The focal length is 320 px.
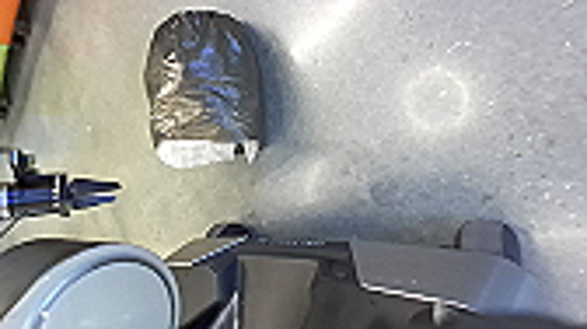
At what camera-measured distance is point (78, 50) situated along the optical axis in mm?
1323

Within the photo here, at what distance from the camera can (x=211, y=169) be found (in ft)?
3.002

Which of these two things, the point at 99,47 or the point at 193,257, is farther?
the point at 99,47

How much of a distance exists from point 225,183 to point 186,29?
40.7cm

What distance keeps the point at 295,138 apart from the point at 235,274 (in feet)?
1.069

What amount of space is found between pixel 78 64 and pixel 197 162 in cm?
98.5

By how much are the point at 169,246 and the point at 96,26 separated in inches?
34.91

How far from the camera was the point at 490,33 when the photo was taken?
19.66 inches

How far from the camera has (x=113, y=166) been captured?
49.98 inches

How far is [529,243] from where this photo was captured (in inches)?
19.53

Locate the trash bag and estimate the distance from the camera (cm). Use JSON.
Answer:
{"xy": [204, 82], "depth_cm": 63.8}

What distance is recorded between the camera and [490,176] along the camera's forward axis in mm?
519

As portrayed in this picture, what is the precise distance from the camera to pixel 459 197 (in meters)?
0.550

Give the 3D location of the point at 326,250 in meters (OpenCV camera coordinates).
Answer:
(0.054, 0.136, 0.499)

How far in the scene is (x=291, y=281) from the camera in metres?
0.503

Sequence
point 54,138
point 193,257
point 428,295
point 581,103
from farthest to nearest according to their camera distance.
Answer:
point 54,138 > point 193,257 > point 581,103 > point 428,295

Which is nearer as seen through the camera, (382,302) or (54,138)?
(382,302)

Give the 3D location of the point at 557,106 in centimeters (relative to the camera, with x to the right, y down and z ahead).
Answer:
(38.6, -8.4, 46.0)
